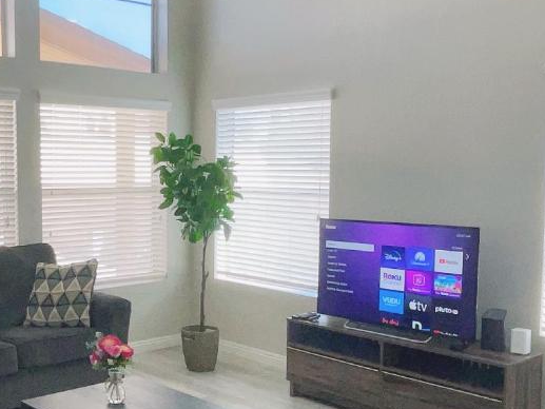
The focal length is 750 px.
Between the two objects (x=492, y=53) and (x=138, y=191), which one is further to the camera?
(x=138, y=191)

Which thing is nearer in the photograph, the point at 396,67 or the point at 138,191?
the point at 396,67

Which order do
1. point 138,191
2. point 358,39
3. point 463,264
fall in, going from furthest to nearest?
point 138,191 > point 358,39 > point 463,264

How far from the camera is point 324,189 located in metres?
5.26

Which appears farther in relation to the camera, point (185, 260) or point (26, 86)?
point (185, 260)

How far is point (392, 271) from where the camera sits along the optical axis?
4461 mm

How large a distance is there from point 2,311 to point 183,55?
262 centimetres

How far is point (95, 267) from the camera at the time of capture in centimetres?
473

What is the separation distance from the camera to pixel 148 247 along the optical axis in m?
5.97

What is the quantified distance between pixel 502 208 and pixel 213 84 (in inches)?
101

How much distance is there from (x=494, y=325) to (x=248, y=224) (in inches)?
87.0

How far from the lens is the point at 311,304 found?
210 inches

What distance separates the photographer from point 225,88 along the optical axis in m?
5.88

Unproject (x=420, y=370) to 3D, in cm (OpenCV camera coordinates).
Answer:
(81, 93, 428)

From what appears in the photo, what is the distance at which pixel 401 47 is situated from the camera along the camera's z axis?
4769mm

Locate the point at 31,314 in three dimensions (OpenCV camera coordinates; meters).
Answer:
(-1.50, 0.69, 4.52)

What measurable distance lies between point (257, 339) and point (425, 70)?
7.71ft

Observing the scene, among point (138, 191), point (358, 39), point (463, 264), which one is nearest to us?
point (463, 264)

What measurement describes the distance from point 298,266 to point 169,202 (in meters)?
1.04

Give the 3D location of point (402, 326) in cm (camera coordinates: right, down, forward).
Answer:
(74, 70, 442)

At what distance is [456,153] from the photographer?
4531 mm

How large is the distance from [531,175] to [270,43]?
2167 mm

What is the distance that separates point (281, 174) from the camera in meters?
5.52
